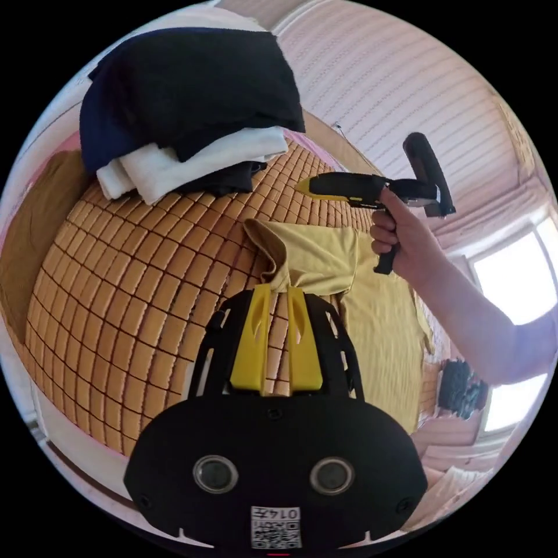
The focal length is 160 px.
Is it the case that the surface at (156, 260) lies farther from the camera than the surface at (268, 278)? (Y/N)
N

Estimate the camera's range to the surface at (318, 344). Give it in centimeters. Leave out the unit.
7.7

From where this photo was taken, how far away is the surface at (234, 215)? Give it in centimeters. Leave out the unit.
28.1

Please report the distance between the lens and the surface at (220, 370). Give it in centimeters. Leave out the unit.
6.3

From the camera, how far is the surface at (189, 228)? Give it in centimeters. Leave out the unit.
22.9

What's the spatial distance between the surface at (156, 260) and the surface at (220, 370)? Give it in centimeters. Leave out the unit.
20.9

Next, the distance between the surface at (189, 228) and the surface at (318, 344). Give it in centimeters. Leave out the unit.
25.5

